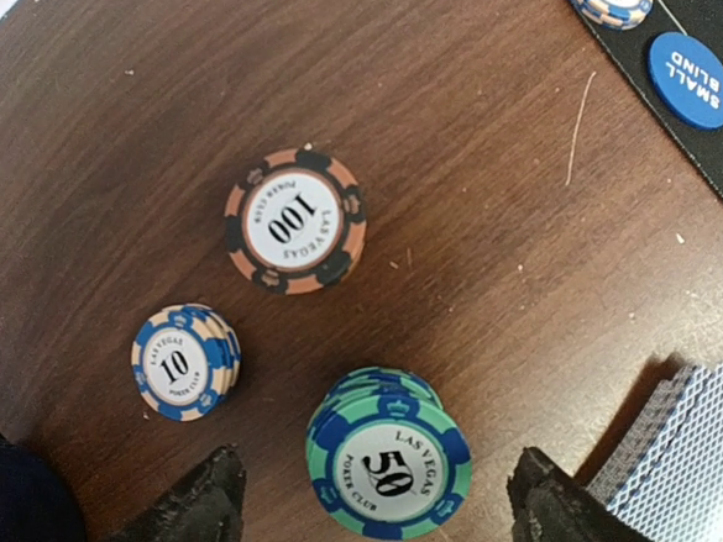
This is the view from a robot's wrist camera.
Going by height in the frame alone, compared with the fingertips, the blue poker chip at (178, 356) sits higher.
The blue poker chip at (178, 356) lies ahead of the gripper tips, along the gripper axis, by 0.043 m.
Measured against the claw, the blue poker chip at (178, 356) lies left.
